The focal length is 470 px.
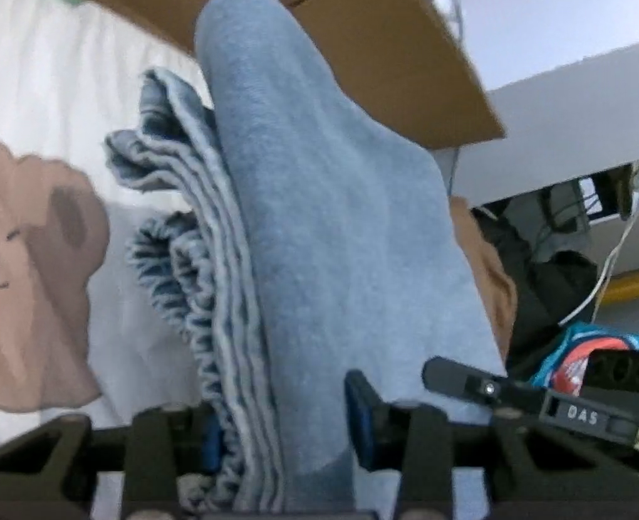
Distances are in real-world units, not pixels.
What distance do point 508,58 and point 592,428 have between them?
1.227 feet

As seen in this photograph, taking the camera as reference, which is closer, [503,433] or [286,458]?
[503,433]

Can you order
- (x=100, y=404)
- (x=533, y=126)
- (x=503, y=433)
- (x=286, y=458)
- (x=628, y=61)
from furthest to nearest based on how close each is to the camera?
(x=533, y=126)
(x=628, y=61)
(x=100, y=404)
(x=286, y=458)
(x=503, y=433)

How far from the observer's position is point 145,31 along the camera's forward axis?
0.953 feet

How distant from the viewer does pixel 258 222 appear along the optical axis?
0.127 m

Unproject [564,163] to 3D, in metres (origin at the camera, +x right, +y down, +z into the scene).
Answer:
(0.321, -0.125, 0.531)

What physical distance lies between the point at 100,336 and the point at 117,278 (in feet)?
0.105

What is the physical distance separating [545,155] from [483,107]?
0.644 feet

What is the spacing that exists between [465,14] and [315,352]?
1.632 feet

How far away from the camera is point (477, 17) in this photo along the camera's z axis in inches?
17.97

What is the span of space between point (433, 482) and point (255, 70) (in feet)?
0.414

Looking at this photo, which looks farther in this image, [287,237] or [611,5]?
[611,5]

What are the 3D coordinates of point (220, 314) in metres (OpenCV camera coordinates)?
(-0.027, 0.015, 0.122)

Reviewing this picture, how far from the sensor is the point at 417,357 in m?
0.187

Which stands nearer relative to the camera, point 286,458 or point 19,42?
point 286,458

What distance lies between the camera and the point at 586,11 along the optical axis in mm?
367

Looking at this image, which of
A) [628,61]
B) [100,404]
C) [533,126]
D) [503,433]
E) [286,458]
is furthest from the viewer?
[533,126]

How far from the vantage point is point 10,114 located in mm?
196

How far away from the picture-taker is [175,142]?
5.35 inches

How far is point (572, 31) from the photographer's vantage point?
1.221 ft

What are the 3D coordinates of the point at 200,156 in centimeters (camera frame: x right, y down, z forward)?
(-3.6, -3.2, 13.4)

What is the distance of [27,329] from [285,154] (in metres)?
0.131

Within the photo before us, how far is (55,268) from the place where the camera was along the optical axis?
18.8 cm
